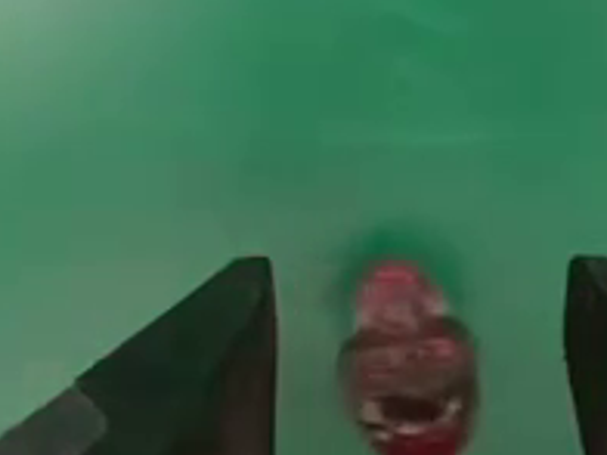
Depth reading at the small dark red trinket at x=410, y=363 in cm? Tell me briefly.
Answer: It's 11.5cm away.
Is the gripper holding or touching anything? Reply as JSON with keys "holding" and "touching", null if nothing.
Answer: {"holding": null, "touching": null}
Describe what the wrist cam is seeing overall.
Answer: A blurry close-up of a green surface, with dark gripper fingers at the lower left and right edge. Between them, near the bottom, is a small dark red object with some pale patches. I can't tell exactly what it is.
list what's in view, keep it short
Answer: Two dark gripper fingers, a small dark red object, a green surface
